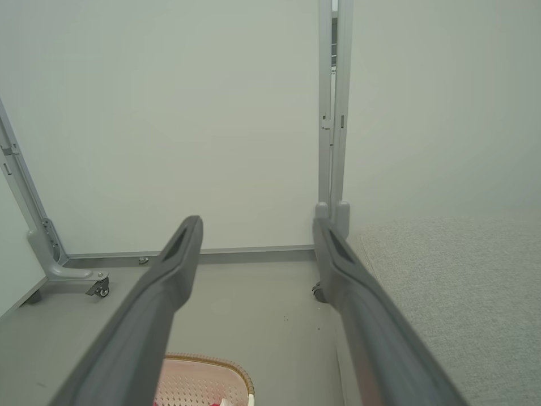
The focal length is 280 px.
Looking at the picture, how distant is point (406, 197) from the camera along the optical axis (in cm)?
89.0

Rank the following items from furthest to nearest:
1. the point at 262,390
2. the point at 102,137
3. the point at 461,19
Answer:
the point at 102,137, the point at 461,19, the point at 262,390

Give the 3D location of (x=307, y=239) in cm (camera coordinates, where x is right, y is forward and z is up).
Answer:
(12.6, 96.3, -12.4)

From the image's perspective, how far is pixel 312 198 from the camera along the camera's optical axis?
0.905 m

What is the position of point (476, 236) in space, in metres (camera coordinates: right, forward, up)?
(0.319, 0.453, -0.051)

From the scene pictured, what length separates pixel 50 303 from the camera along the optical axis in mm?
868

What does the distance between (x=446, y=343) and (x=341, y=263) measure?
0.300m

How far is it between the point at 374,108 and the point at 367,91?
49 millimetres

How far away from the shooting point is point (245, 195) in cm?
90.2

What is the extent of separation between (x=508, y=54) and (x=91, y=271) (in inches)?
53.63

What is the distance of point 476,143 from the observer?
2.684ft

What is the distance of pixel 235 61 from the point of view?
2.443 ft

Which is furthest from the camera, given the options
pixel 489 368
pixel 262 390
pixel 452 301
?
pixel 262 390

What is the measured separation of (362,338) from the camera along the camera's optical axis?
0.226 ft

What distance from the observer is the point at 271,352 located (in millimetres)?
686

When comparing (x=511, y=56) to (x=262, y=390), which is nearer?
(x=262, y=390)

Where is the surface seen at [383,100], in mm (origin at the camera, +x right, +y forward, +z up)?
(306, 781, 280)

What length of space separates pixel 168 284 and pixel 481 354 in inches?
13.18

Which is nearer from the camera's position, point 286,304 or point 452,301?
point 452,301

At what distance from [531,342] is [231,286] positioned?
0.749m

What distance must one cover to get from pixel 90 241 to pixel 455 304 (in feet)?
3.547

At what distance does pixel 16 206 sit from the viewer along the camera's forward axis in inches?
30.15

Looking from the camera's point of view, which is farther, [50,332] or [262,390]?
[50,332]
